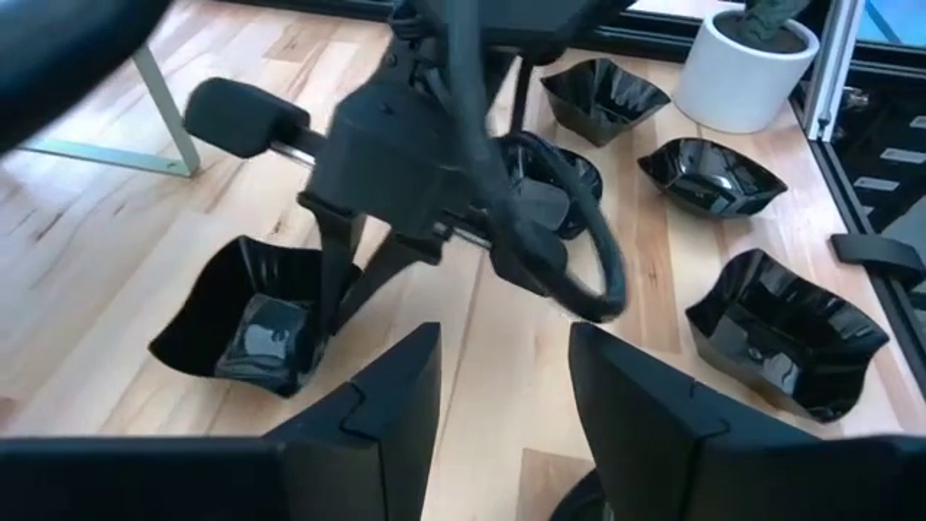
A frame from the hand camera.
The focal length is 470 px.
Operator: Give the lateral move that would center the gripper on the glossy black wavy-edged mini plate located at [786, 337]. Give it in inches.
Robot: right: 7.6
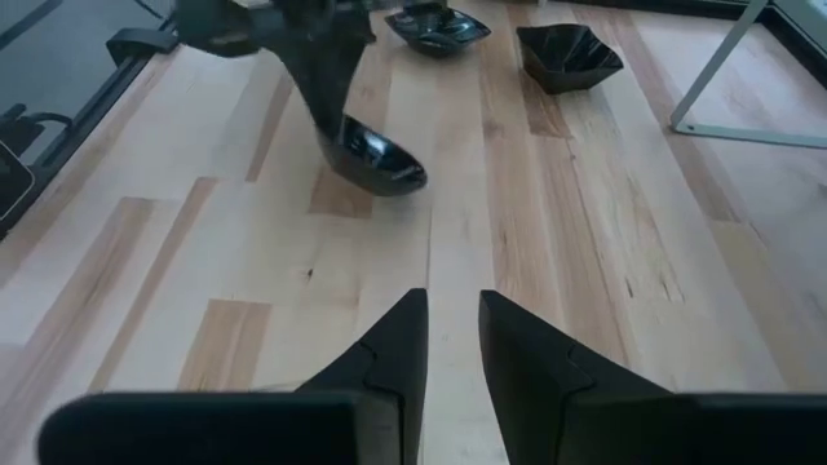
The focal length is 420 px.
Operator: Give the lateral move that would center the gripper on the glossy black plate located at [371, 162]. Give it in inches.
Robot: left: 1.6
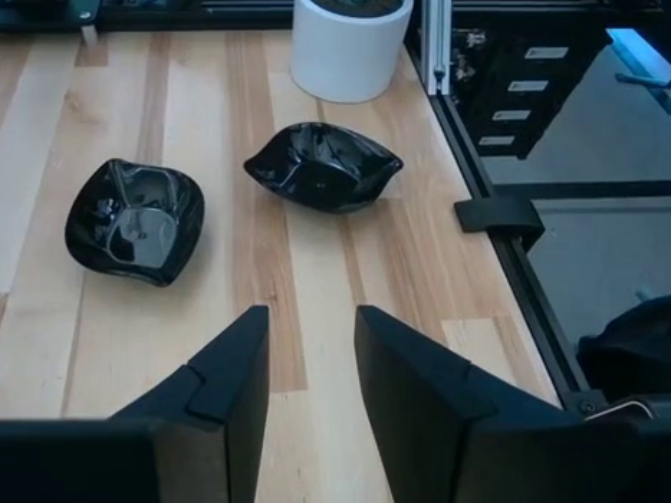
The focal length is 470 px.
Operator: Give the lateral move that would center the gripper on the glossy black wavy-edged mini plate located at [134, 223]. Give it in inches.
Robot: left: 3.9
